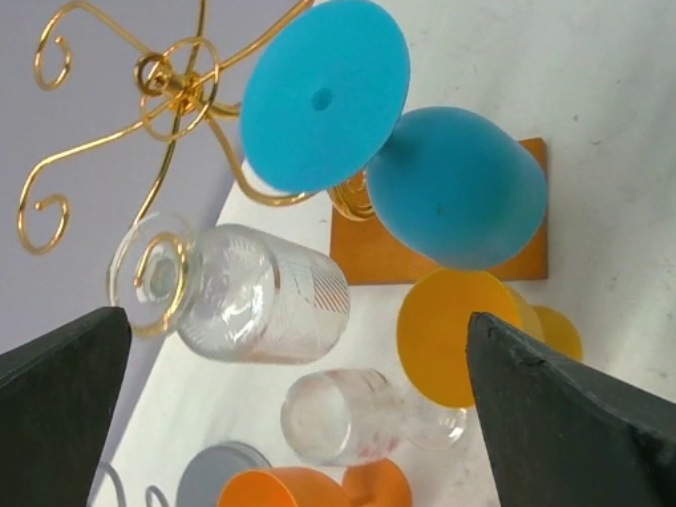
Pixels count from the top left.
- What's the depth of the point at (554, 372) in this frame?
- It's 3.9 in away.
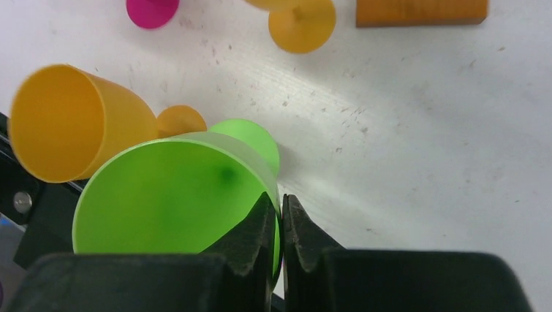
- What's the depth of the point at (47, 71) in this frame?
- It's 9.0 in away.
